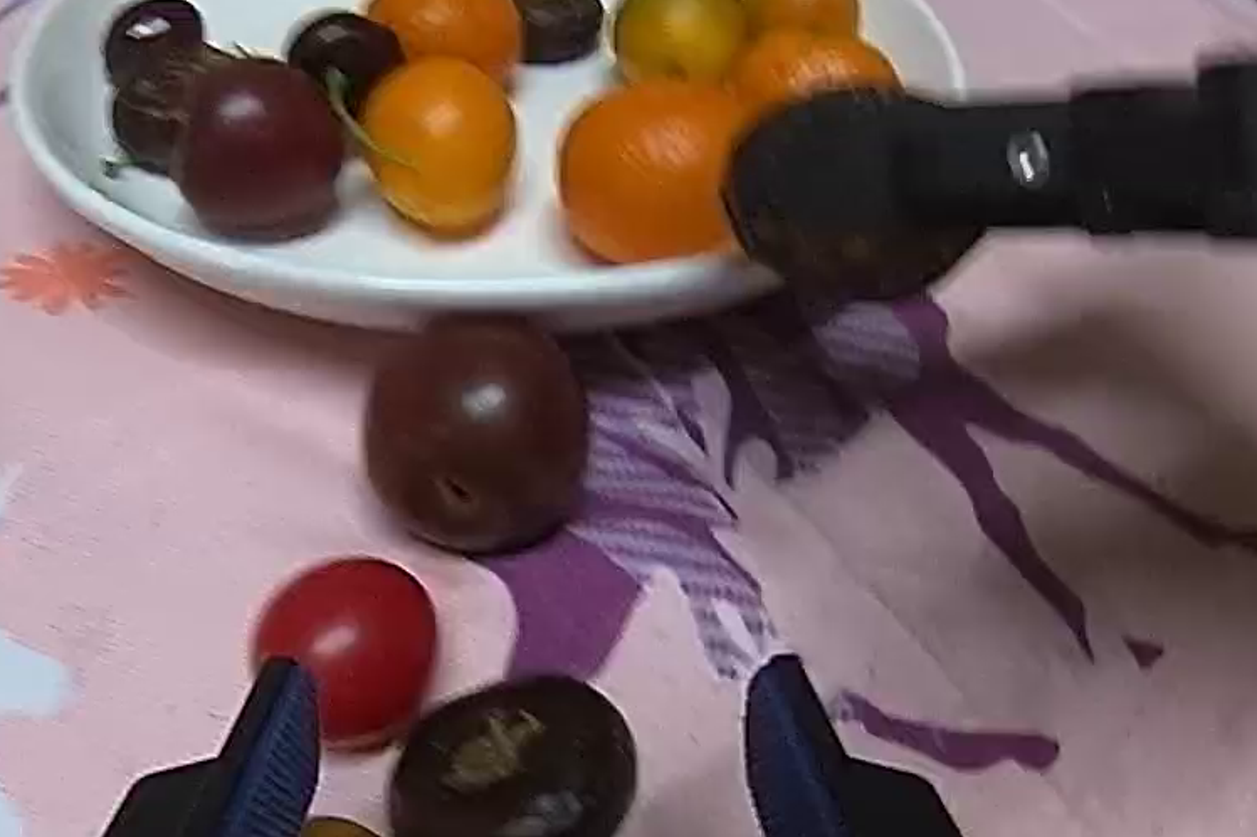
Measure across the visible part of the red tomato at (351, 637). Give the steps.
Physical size: about 2.8 cm
Opposite edges: (296, 576), (416, 710)
Size in the image = sqrt((416 - 296)^2 + (710 - 576)^2) = 180 px
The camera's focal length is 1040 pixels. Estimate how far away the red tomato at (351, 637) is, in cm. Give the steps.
Depth = focal length * physical size / size in the image = 1040 * 2.8 / 180 = 16.2 cm
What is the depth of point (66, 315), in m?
0.219
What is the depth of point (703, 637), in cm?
17.9
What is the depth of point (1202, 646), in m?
0.175
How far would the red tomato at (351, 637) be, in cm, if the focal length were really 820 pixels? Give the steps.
Depth = focal length * physical size / size in the image = 820 * 2.8 / 180 = 12.8 cm
